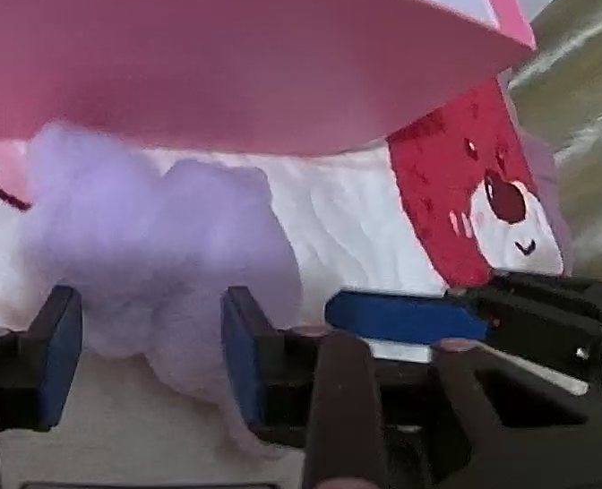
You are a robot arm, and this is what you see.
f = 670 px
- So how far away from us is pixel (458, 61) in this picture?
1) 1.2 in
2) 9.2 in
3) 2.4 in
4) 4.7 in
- 2
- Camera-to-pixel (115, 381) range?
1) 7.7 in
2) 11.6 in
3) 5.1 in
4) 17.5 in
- 1
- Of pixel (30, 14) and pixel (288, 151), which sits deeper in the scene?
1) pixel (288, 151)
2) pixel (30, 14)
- 1
